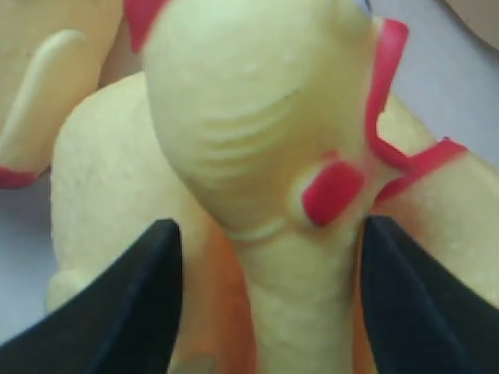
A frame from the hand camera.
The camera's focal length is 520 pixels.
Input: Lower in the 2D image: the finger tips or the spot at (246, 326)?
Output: the spot at (246, 326)
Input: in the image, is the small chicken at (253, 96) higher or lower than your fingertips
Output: higher
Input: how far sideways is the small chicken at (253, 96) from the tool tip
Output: 0.3 centimetres left
